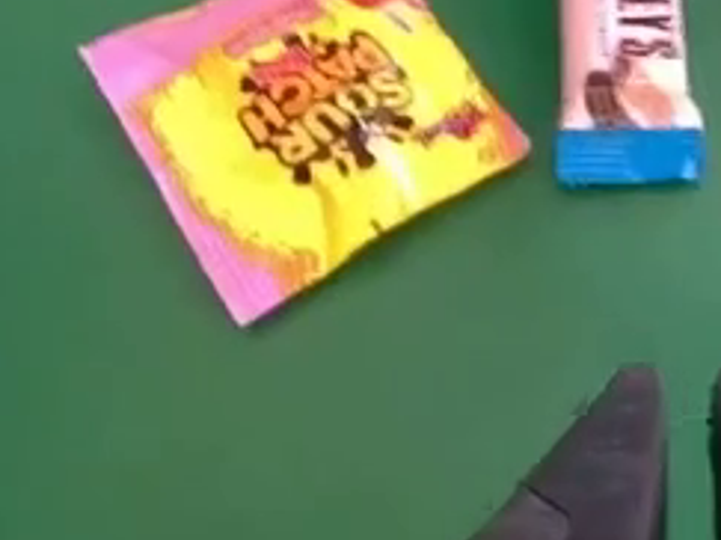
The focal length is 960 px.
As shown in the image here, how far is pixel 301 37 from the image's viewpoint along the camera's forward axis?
9.30 inches

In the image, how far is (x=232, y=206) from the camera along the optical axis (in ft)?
0.729

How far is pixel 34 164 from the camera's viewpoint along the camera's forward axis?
0.247m

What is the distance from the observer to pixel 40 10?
0.872 ft

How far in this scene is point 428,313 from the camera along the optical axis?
0.213 metres

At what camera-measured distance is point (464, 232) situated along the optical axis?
8.59 inches

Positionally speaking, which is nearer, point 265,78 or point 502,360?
point 502,360

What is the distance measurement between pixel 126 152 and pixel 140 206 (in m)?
0.015

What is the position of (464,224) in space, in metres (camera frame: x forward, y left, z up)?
(0.219, -0.024, 0.010)

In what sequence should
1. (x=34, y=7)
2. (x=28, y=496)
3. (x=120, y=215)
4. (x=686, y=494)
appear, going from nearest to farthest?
(x=686, y=494), (x=28, y=496), (x=120, y=215), (x=34, y=7)

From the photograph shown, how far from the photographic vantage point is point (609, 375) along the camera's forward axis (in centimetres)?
19.9

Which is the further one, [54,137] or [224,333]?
[54,137]

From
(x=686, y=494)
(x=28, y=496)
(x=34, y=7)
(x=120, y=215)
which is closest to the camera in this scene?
(x=686, y=494)

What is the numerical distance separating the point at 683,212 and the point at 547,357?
0.046 metres

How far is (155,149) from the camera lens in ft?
0.758

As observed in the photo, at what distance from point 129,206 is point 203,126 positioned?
25 millimetres

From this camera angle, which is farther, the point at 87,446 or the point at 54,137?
the point at 54,137

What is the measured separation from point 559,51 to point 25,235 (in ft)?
0.425

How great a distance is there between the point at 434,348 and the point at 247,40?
8.8cm

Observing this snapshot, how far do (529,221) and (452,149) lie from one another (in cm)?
2.4

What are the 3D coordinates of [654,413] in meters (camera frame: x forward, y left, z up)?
(0.084, -0.026, -0.013)

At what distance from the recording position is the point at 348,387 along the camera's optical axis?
210mm

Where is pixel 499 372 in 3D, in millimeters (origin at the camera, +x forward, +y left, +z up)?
(204, -30, -22)
